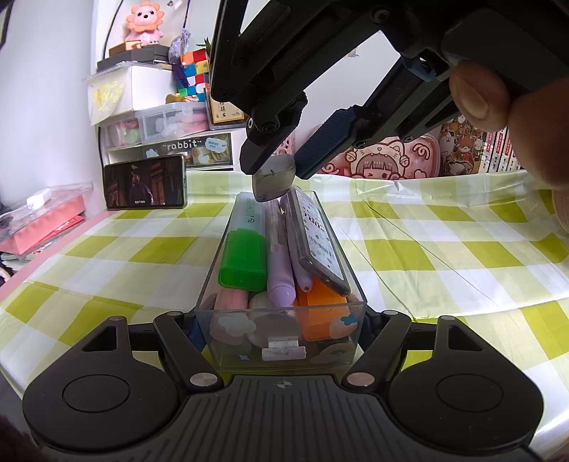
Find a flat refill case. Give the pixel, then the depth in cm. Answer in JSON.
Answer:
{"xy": [317, 238], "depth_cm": 12.8}

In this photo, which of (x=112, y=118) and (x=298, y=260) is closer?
(x=298, y=260)

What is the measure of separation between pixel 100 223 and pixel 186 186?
140 mm

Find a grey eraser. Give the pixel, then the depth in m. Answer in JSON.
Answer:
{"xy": [273, 178], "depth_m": 0.143}

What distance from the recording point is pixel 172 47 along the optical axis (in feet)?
1.13

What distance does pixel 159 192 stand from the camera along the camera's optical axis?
0.34m

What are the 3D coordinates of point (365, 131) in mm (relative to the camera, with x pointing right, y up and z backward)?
(39, 52, -116)

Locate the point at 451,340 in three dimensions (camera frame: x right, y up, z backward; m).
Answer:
(0.060, -0.036, -0.076)

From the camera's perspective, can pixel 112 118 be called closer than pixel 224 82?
No

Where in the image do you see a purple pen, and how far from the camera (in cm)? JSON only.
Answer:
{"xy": [279, 270], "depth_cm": 11.9}

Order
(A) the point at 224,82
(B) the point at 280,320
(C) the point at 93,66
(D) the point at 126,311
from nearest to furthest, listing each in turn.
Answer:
1. (A) the point at 224,82
2. (B) the point at 280,320
3. (D) the point at 126,311
4. (C) the point at 93,66

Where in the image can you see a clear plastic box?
(281,341)

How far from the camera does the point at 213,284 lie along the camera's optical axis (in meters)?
0.12

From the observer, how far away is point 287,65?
6.5 centimetres

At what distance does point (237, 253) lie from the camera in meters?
0.13

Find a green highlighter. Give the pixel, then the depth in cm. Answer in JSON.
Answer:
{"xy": [245, 259], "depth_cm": 12.3}

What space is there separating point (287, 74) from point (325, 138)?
0.06 m

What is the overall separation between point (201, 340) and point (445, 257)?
207 millimetres

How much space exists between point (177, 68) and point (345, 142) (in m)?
0.40

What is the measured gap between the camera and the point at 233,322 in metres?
0.10

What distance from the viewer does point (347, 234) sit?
255 millimetres

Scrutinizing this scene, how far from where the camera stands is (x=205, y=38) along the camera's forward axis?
0.37 metres
